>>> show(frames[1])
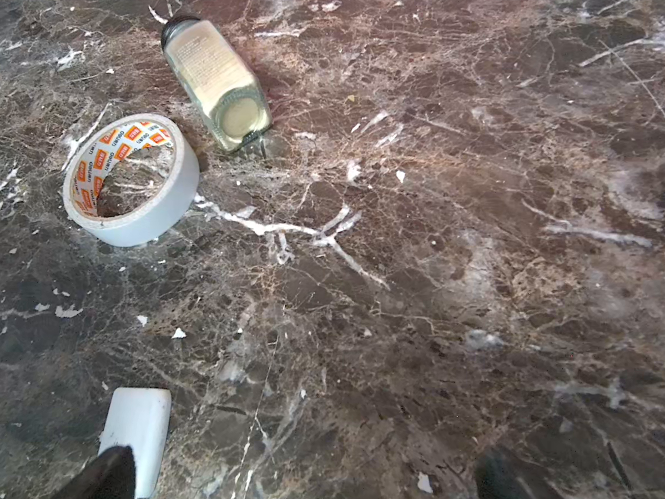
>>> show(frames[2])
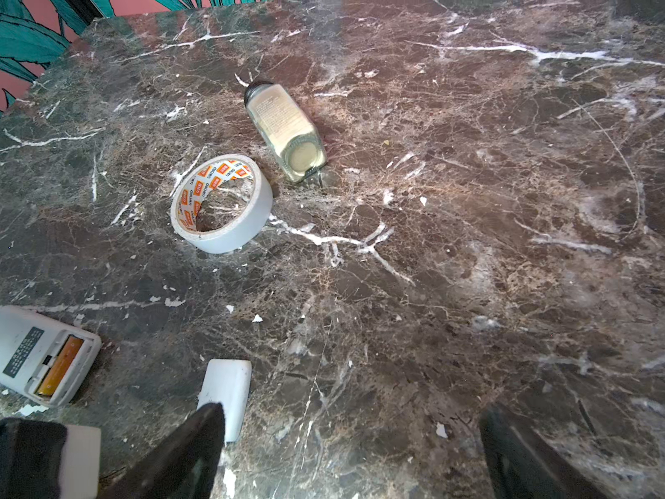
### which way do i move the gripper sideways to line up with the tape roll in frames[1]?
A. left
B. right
A

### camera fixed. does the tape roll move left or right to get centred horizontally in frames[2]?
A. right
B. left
A

